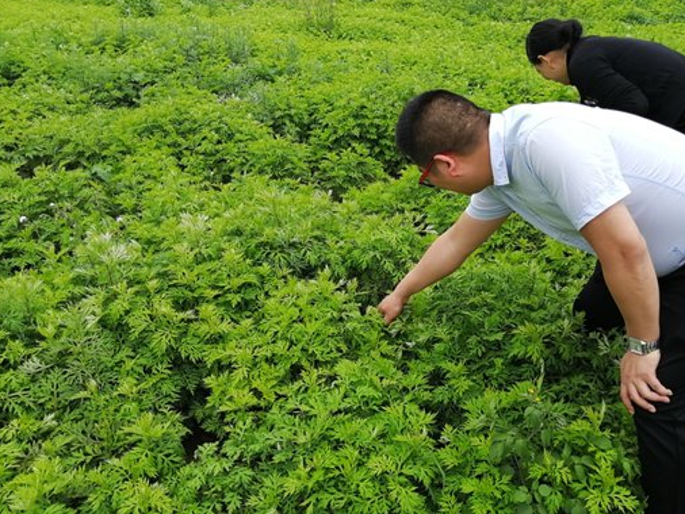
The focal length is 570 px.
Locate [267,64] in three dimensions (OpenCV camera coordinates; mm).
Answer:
(-1014, -2628, 7898)

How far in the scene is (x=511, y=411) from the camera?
2687 mm

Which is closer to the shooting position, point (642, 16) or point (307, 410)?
point (307, 410)

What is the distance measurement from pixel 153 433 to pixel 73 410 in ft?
1.69

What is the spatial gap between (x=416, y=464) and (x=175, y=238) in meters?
2.26

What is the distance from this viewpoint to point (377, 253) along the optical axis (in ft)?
12.3

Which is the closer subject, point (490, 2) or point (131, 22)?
point (131, 22)

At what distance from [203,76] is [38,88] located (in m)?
1.90

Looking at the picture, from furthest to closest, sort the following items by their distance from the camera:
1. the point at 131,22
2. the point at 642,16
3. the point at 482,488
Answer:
the point at 642,16 → the point at 131,22 → the point at 482,488

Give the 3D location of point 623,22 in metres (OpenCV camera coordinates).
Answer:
(6.64, -5.55, 13.19)

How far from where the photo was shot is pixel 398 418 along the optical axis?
268 cm

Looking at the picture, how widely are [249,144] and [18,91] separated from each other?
3.51 metres

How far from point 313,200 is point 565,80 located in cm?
200

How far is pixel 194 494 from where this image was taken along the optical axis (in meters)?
2.54

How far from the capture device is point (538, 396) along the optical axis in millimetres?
2656

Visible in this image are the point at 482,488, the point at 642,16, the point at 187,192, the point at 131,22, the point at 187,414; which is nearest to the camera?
the point at 482,488

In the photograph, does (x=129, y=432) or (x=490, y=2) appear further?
(x=490, y=2)

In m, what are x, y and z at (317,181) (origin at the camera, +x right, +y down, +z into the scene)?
(-0.23, -0.70, 5.33)

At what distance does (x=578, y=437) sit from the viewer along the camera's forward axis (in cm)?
245

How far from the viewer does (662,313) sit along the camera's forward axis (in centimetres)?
217

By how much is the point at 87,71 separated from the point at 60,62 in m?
0.62

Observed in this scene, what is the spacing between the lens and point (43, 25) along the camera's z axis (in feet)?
32.3

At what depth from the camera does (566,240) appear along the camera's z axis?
245 centimetres
